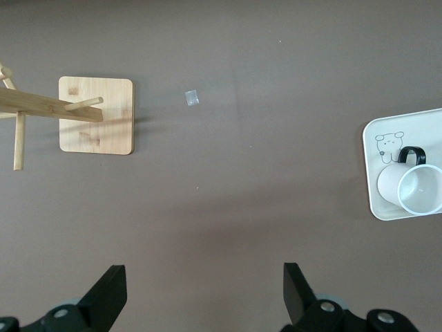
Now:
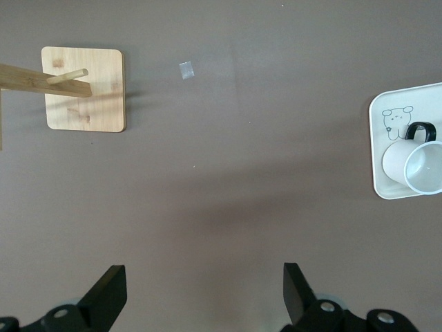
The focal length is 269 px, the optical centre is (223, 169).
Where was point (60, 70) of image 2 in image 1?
[75, 97]
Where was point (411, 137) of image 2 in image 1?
[404, 161]
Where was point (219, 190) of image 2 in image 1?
[222, 211]
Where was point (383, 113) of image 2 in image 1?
[376, 138]
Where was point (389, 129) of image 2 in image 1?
[382, 153]
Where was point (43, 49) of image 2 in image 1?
[60, 78]
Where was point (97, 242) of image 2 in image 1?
[101, 261]
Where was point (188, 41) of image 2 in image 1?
[193, 71]
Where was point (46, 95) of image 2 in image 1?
[60, 120]
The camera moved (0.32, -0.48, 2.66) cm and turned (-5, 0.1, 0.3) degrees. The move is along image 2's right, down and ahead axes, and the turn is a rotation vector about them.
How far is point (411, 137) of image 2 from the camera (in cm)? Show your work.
Match in image 1: (404, 161)
Lens distortion: small
With the camera's turn undone = (404, 161) rotated by (5, -0.1, -0.3) degrees = (404, 136)
Parallax in x = 404 − 411 = -7 px, too small to triangulate
Estimated depth ≈ 52.1 cm
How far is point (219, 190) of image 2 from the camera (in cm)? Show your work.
Match in image 1: (222, 211)
Lens distortion: small
With the camera's turn undone = (222, 211) rotated by (5, -0.1, -0.3) degrees = (222, 187)
Parallax in x = 222 − 219 = 3 px, too small to triangulate
Estimated depth ≈ 57.0 cm
